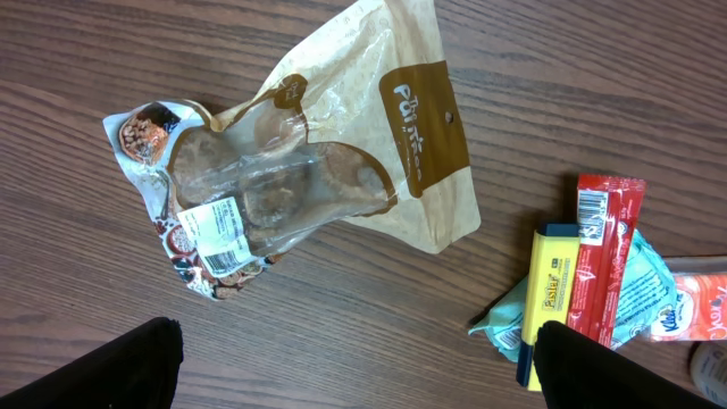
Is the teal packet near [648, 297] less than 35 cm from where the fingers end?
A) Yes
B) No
A)
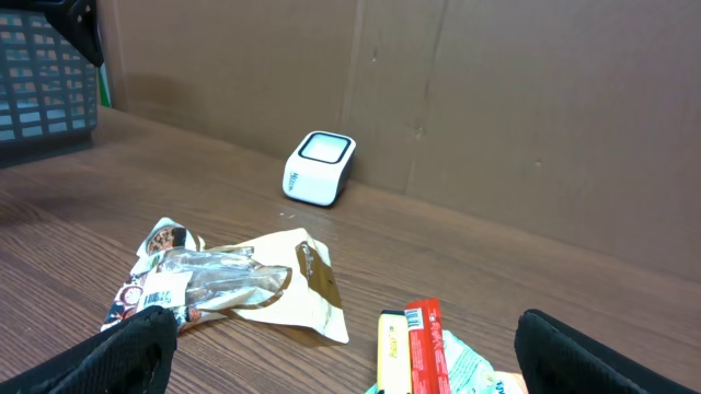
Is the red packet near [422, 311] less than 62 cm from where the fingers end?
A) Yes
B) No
A)
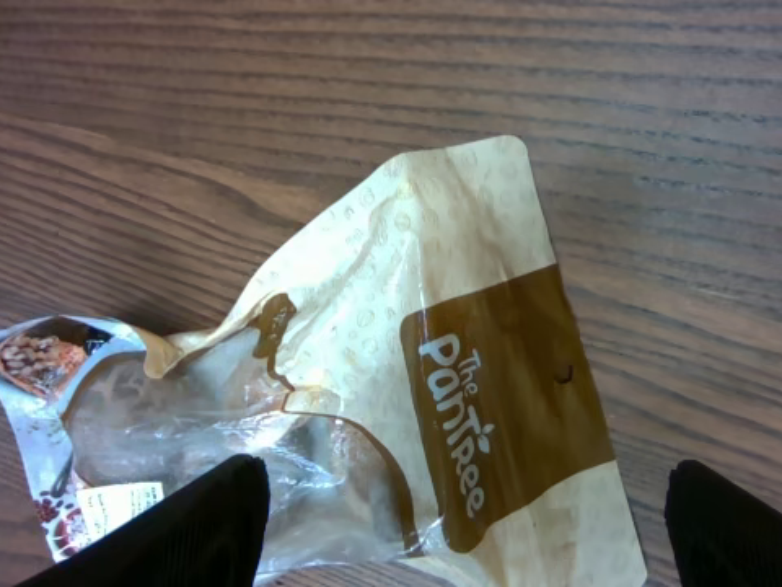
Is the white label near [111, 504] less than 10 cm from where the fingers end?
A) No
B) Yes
A)
